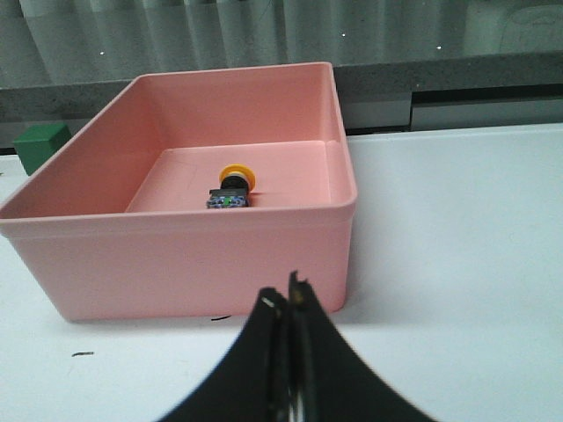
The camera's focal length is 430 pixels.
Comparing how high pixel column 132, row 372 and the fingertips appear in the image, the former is lower.
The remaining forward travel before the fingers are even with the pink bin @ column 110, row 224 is 15.4 cm.
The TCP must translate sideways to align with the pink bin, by 11.1 cm left.
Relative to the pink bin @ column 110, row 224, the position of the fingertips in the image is lower.
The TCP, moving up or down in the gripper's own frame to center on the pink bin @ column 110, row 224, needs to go 4.0 cm down.
